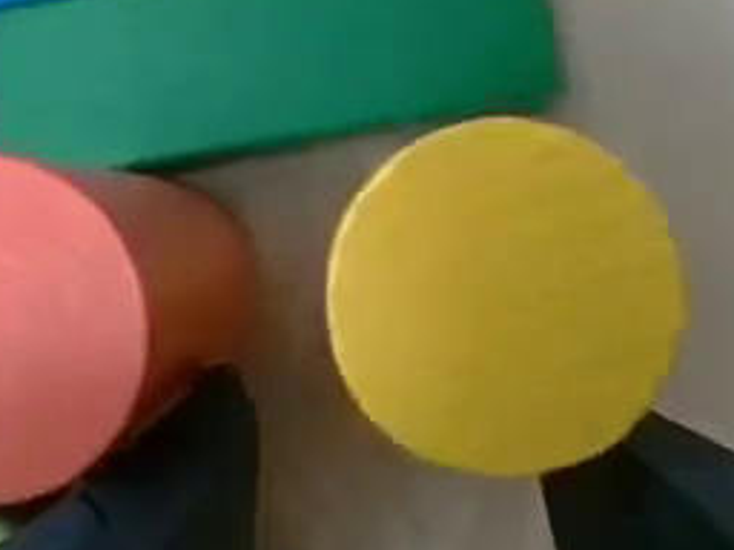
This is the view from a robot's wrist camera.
Operator: If a plate must go to the right of both the green bar and the upright yellow cylinder at pixel [506, 296] in the image, which one must it go beside, the upright yellow cylinder at pixel [506, 296] or the green bar?
Robot: the upright yellow cylinder
Operator: To put a marker next to the green bar on the side nearest the upright yellow cylinder at pixel [506, 296], should it go on the left or right of the green bar in the photo?
Robot: right
Operator: A robot ignoring depth compares the image sizes of the green bar and the upright yellow cylinder at pixel [506, 296]. Would it underestimate or overestimate the true size of the upright yellow cylinder at pixel [506, 296] relative to the green bar?
Robot: overestimate
